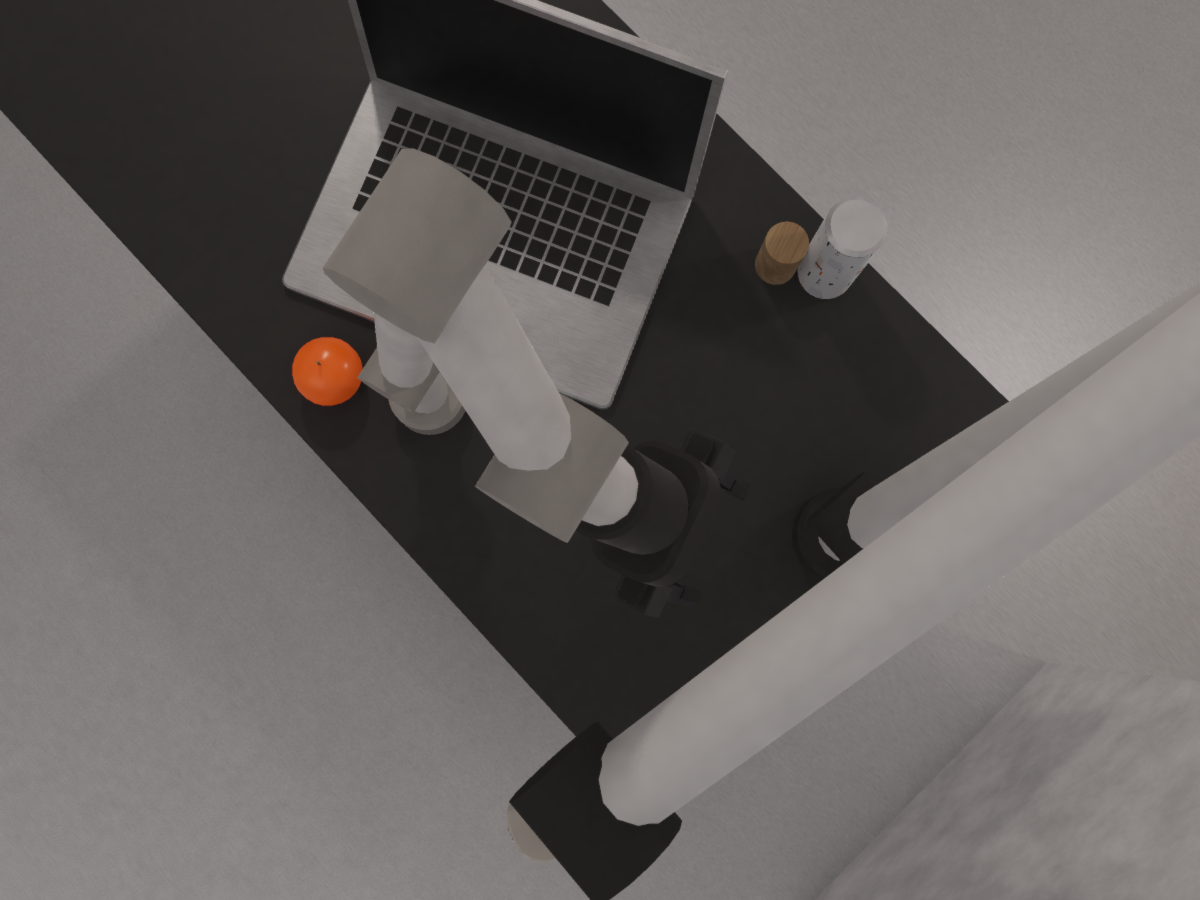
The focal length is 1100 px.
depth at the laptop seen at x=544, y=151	106 centimetres.
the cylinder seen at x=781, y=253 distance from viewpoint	99 centimetres.
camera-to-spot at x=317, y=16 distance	109 centimetres.
